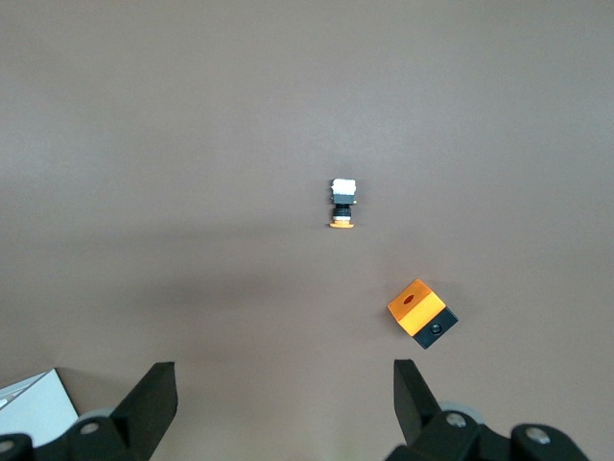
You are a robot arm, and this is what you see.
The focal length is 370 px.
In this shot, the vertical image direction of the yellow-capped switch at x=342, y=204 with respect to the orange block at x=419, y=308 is up.
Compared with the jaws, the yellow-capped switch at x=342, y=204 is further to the right in the image.
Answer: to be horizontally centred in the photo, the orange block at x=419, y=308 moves left.
